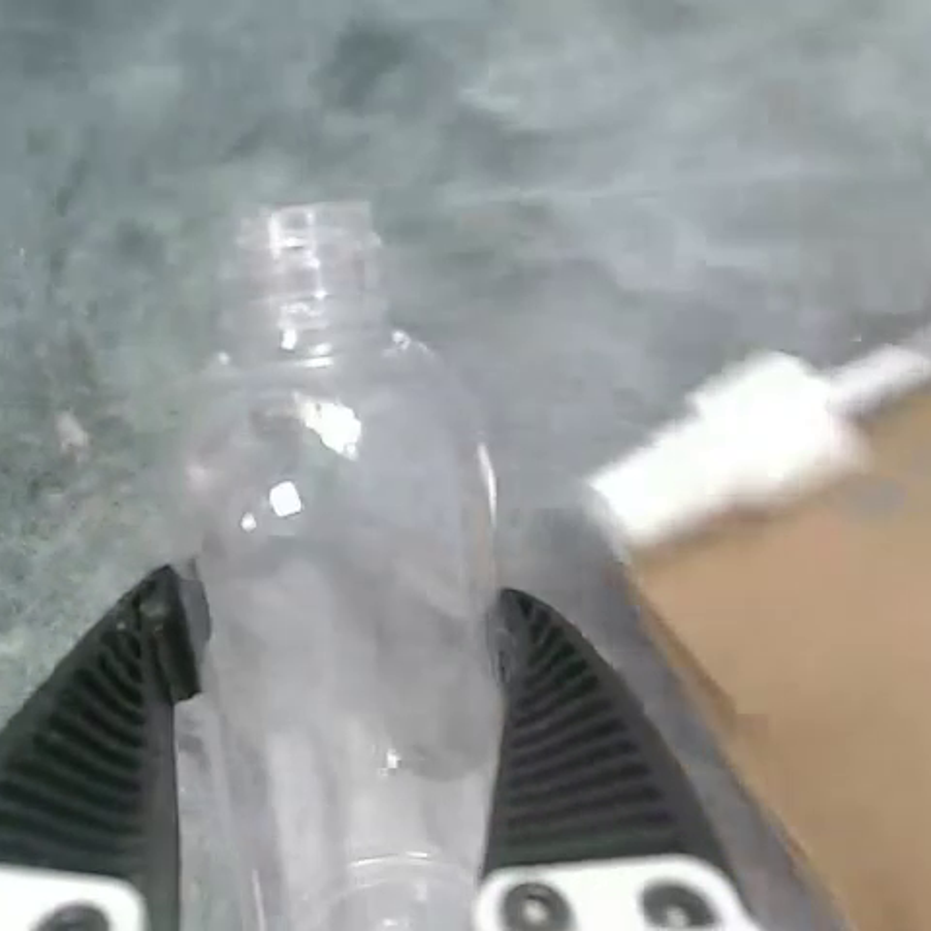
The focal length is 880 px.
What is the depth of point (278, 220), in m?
0.155
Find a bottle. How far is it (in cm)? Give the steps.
Location: (340, 480)
Endpoints: (200, 574), (491, 563)
Apparent size = √((491 − 200)² + (574 − 563)²) = 291 px
Real size ≈ 5.5 cm
Depth = focal length × real size / apparent size = 880 × 5.5 / 291 = 16.6 cm
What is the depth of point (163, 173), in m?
0.151
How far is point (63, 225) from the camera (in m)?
0.152
